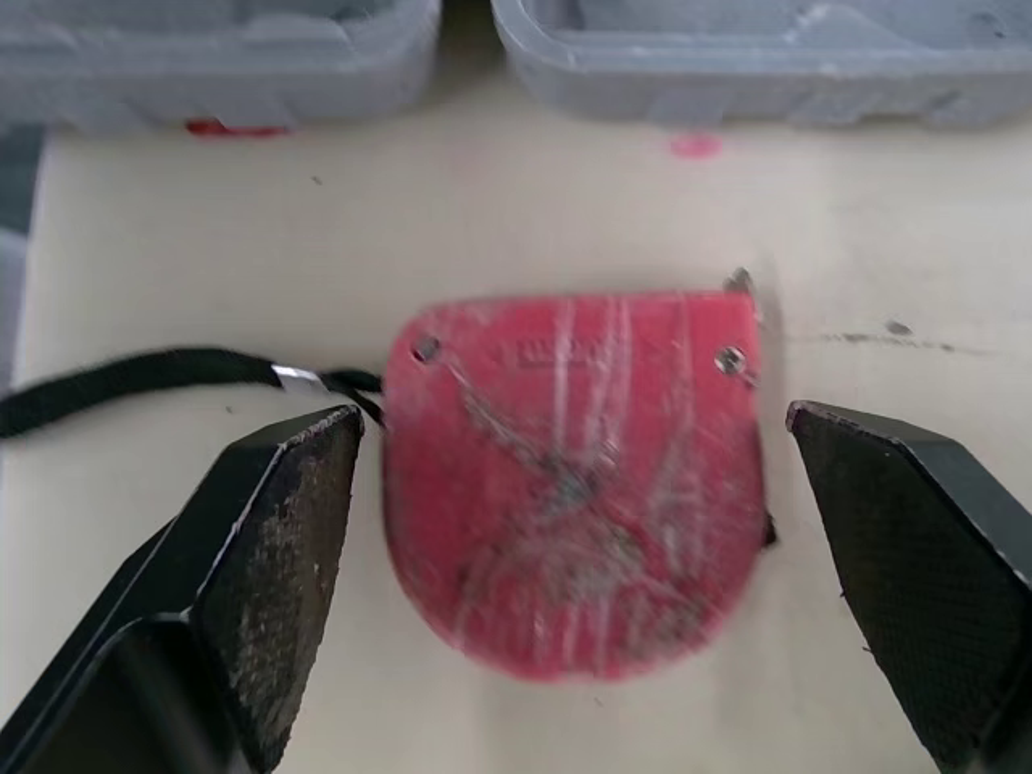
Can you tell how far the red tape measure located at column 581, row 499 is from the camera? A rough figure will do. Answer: Around 0.09 m.
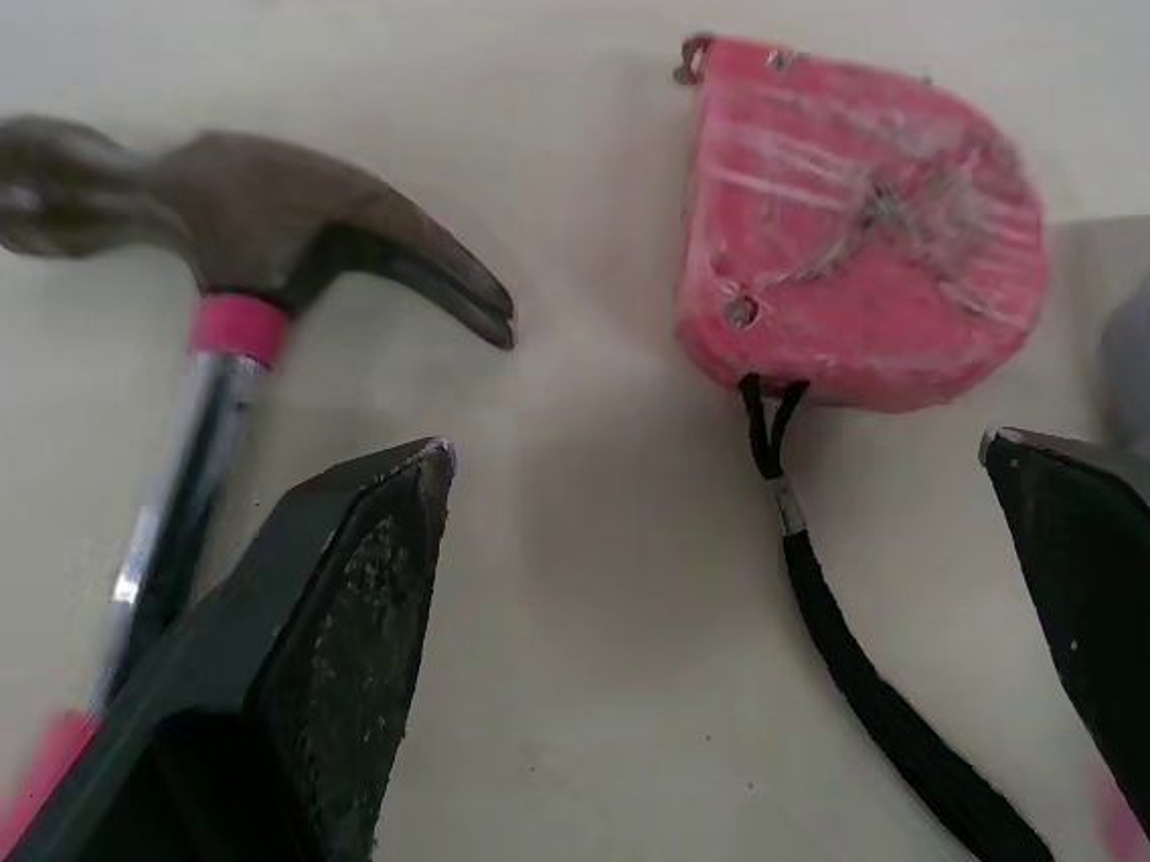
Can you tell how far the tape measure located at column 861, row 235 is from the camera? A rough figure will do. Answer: Around 0.12 m.
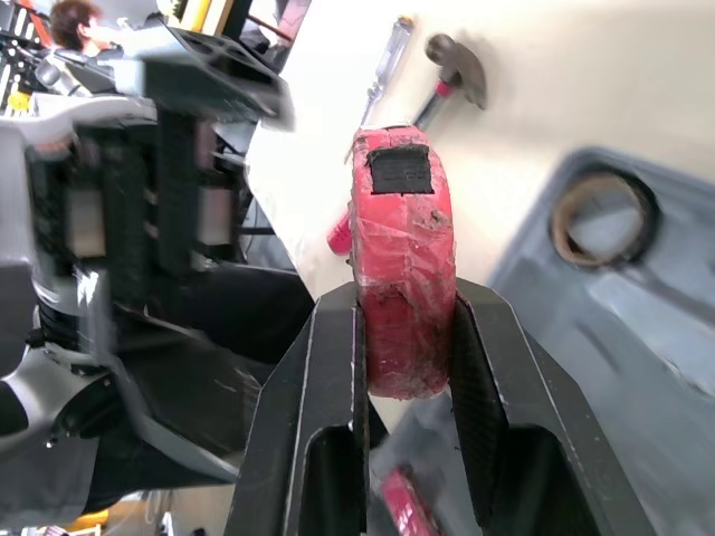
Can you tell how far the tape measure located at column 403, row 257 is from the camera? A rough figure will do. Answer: Around 0.08 m.
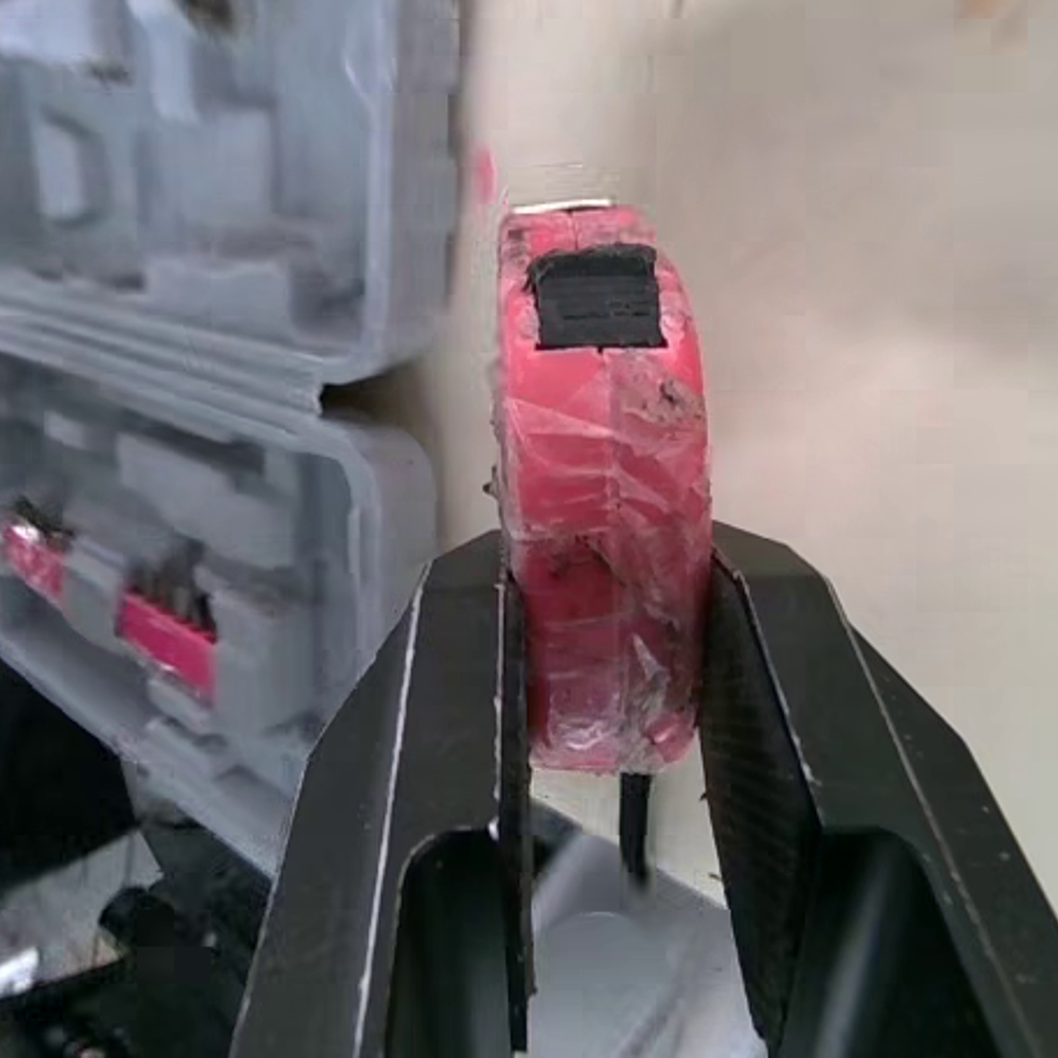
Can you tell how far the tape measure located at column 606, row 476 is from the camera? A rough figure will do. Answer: Around 0.08 m.
